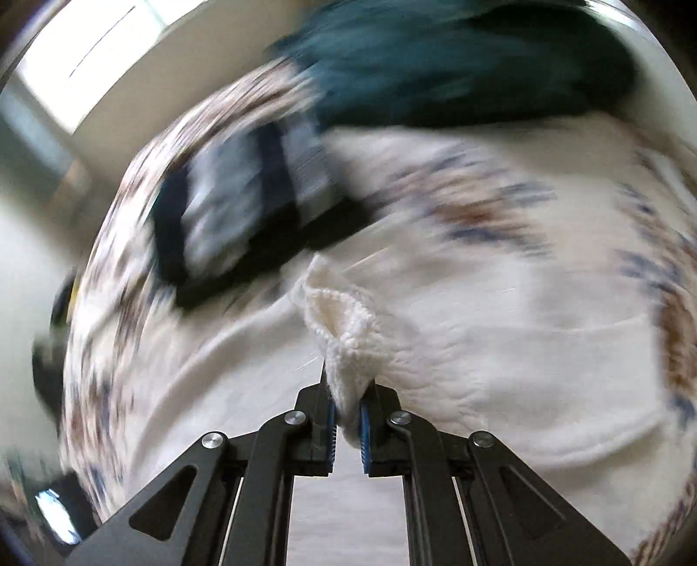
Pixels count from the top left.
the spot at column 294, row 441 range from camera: 7 centimeters
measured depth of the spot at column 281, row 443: 6 centimeters
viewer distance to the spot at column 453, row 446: 6 centimeters
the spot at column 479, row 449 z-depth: 6 centimeters
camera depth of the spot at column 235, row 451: 6 centimeters
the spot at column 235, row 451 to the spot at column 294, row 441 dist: 2 centimeters
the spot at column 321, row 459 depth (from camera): 6 centimeters
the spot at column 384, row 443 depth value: 7 centimeters
